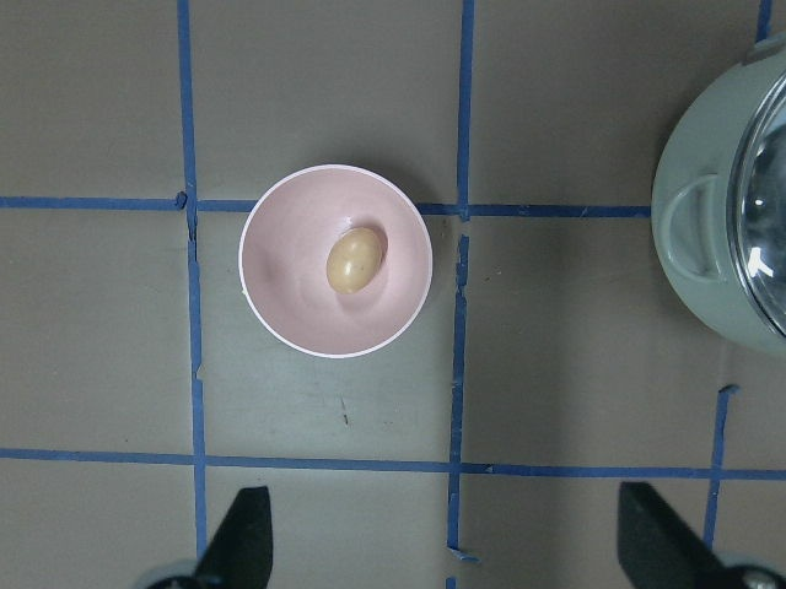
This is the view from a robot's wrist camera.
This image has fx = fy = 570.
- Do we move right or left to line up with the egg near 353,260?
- Going by the photo, left.
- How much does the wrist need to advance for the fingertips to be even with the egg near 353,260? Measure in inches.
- 12.4 in ahead.
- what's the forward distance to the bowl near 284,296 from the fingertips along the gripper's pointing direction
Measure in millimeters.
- Something like 324 mm.
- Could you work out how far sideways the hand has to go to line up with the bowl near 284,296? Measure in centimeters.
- I'd say 10.7 cm left.
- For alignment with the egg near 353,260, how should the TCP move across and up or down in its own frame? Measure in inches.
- Move 1.9 in left and 2.1 in up.
